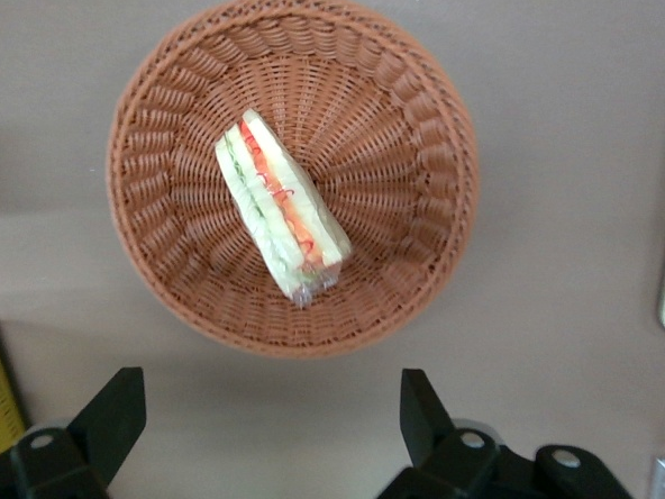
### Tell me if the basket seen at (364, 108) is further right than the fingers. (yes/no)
yes

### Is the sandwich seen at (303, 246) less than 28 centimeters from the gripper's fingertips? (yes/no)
yes

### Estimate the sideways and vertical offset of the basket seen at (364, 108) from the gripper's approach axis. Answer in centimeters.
Move 5.9 centimeters to the right and 12.2 centimeters up.

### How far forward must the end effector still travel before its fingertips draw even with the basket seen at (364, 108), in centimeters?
That'd be 21.8 centimeters.

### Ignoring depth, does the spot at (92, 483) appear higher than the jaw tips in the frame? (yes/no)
No.

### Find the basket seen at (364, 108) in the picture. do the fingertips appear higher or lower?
The fingertips are lower in the picture.

